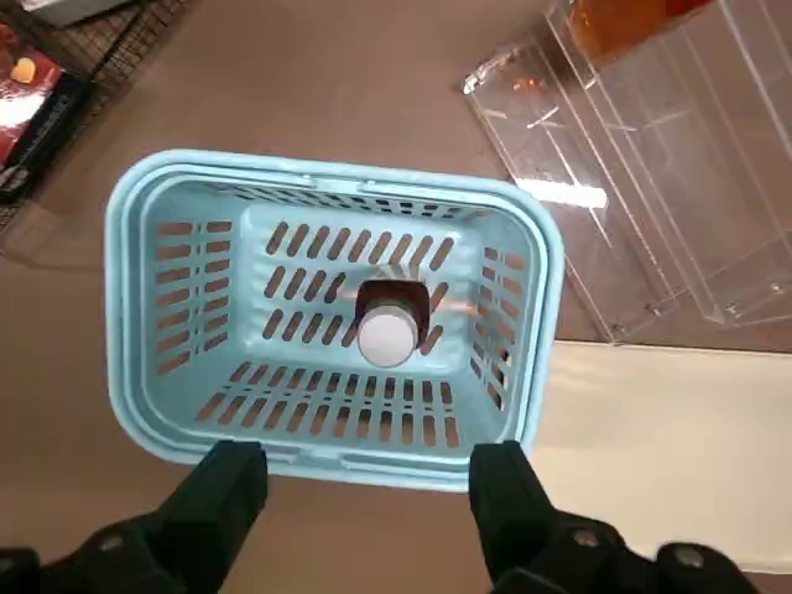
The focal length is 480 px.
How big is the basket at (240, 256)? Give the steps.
Real size ≈ 31.8 cm
Edges: (106, 298), (550, 344)
Size in pixels = √((550 − 106)² + (344 − 298)²) = 446 px
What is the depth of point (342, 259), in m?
0.51
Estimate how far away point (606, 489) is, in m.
0.55
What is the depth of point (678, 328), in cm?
51.5
